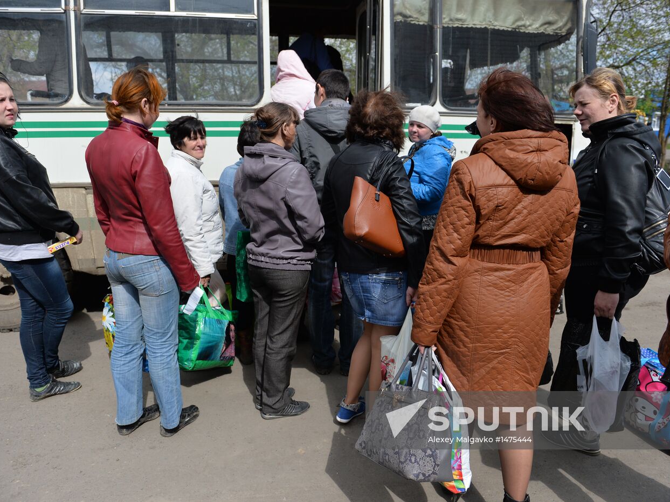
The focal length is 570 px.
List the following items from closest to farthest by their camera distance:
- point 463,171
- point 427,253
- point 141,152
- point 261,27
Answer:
point 463,171, point 141,152, point 427,253, point 261,27

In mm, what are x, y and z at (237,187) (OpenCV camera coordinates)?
(-570, -372, 3334)

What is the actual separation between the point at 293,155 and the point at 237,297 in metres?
1.22

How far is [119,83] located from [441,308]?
194cm

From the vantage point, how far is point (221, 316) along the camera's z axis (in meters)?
3.79

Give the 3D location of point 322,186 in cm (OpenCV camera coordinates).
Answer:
(-9, -44, 384)

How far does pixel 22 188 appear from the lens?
326cm

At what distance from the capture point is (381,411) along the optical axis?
2.25 meters

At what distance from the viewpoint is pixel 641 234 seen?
8.61ft

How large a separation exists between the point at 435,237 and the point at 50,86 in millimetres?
3850

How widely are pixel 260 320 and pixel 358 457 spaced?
969 millimetres

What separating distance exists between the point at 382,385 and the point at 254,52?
136 inches

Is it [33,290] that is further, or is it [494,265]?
[33,290]

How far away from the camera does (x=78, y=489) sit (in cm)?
278

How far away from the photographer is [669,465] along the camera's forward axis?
2989mm

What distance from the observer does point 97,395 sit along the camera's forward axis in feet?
12.4

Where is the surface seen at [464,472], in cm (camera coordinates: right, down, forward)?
(52, 89, 227)

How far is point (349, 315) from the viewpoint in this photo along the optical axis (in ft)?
12.7

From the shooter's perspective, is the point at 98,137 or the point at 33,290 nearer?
the point at 98,137

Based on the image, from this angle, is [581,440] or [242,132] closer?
[581,440]

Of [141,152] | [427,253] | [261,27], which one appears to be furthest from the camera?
[261,27]

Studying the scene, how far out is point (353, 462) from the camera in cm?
302

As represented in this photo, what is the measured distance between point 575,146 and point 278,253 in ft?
12.3
